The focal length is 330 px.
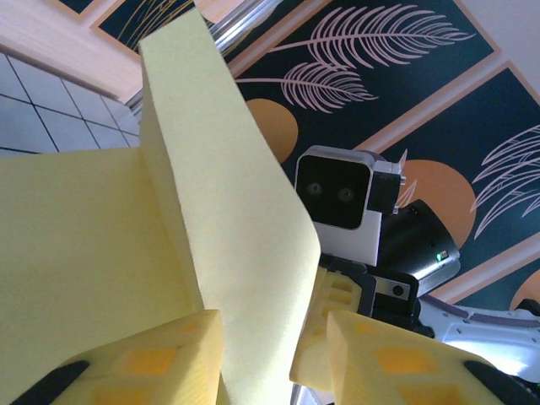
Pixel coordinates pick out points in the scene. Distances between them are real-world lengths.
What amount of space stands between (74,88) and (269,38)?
1.461 ft

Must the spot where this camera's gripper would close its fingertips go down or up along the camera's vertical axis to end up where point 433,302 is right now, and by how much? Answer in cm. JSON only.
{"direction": "down", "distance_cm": 6.7}

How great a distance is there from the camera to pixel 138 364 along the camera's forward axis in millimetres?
65

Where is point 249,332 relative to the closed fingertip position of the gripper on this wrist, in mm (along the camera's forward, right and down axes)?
(16, -8, 8)

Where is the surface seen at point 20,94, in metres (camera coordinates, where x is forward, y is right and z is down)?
(0.501, -0.376, -0.166)

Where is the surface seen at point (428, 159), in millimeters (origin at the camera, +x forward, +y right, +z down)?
(719, 346, -98)

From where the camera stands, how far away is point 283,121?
0.793 m

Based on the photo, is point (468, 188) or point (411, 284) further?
point (468, 188)

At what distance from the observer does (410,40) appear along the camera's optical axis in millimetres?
722

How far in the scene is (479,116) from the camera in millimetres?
694

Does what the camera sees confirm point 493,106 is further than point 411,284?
Yes

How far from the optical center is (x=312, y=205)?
0.202 m

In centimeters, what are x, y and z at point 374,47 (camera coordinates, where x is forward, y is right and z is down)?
(74.2, 23.7, -35.1)

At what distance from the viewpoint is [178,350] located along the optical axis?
6.9 centimetres

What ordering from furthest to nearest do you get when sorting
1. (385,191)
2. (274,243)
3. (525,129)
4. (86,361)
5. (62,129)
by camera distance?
(525,129)
(62,129)
(385,191)
(274,243)
(86,361)

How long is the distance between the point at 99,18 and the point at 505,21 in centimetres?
79.8

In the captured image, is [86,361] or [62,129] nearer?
[86,361]

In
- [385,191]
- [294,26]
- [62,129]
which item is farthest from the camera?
[294,26]

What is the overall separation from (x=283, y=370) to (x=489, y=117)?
2.530 feet

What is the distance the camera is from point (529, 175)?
0.677 metres

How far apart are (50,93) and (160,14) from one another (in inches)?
10.76

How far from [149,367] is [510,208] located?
0.815 m

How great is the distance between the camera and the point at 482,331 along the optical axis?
33.3cm

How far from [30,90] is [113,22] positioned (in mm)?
211

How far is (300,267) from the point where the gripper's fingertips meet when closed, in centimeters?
2.6

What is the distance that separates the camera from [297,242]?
0.377 ft

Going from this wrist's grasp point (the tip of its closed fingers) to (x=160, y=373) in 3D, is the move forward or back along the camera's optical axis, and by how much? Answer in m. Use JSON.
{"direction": "back", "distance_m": 0.032}
